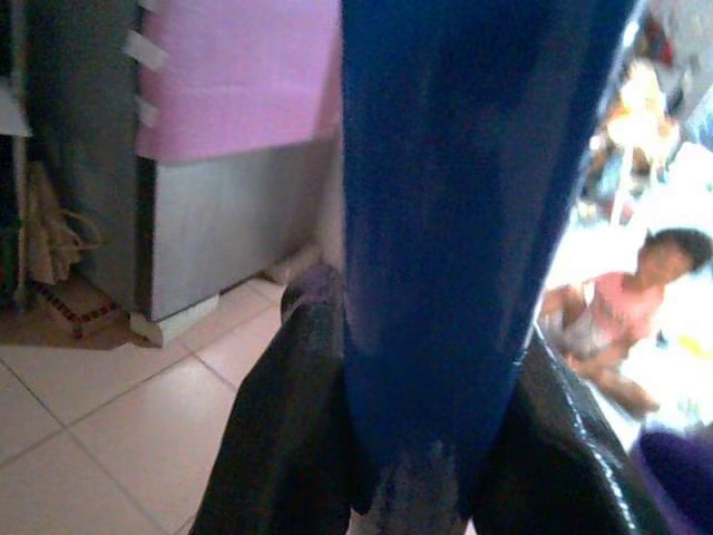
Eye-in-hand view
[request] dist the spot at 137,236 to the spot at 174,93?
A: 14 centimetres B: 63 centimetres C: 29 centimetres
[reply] C: 29 centimetres
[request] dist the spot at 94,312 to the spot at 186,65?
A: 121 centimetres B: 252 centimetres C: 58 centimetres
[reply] C: 58 centimetres
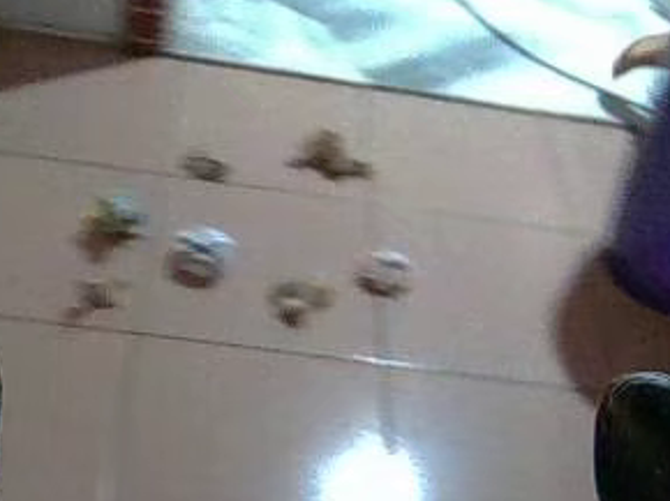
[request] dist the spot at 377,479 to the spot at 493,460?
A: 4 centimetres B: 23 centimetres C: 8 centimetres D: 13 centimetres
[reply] D: 13 centimetres
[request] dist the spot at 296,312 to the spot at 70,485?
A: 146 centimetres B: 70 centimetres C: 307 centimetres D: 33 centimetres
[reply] D: 33 centimetres
